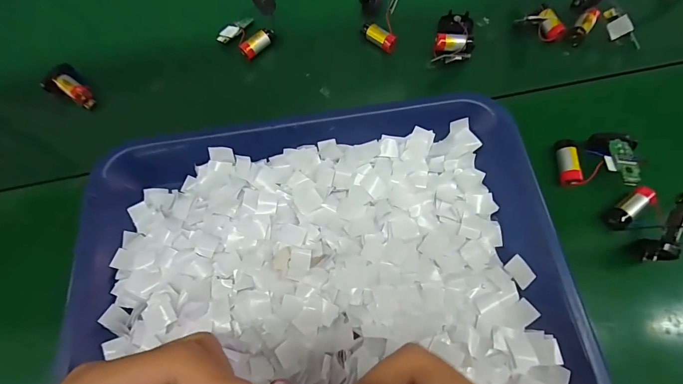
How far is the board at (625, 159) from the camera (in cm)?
26.9
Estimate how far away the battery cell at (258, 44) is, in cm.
35.6
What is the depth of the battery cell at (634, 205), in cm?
27.2
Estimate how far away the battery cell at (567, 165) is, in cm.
28.9
